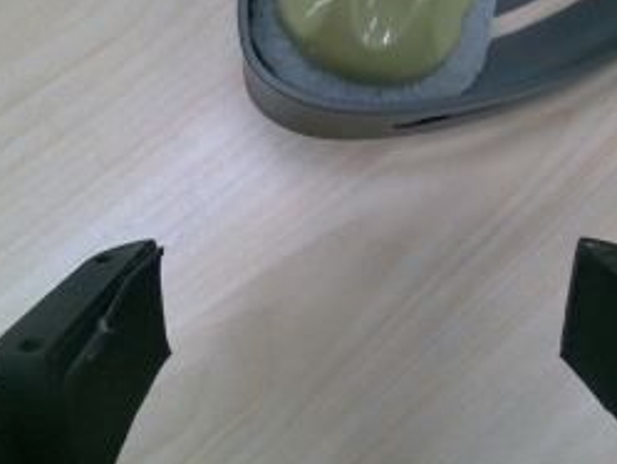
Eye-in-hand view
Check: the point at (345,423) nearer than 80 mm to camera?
nope
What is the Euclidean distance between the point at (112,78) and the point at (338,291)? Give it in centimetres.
10.9 cm
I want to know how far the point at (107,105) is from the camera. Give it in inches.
7.4 in
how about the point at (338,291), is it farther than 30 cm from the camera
nope
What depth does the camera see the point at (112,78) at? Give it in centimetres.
18.9 cm
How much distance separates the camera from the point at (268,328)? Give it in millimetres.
191 mm
